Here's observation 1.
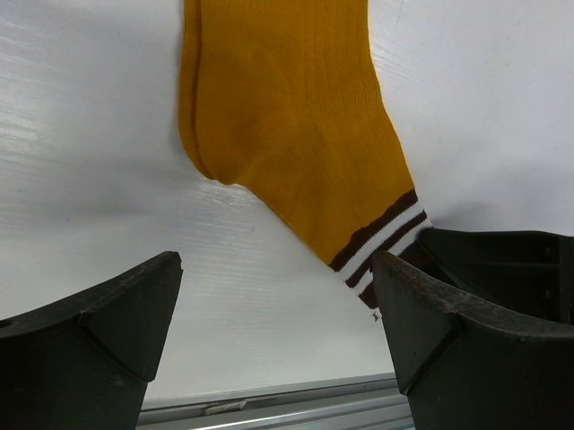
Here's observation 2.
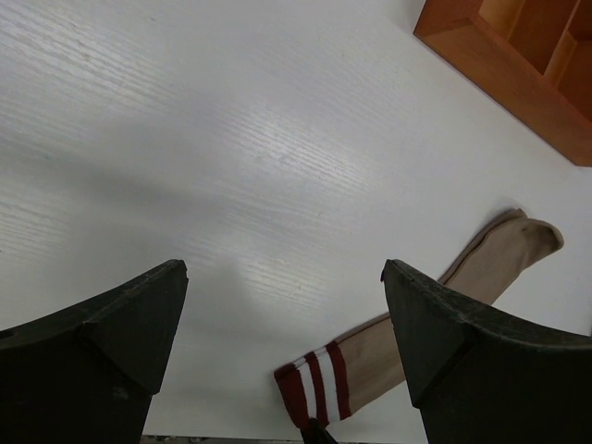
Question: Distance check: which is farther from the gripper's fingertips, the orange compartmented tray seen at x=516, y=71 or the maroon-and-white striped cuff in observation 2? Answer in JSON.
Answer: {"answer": "orange compartmented tray"}

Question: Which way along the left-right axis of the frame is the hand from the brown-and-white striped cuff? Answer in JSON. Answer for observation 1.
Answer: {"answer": "left"}

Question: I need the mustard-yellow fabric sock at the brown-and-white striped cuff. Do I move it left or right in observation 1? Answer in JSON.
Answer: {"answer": "right"}

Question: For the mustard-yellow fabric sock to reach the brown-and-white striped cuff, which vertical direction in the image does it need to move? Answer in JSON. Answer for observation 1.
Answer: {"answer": "down"}

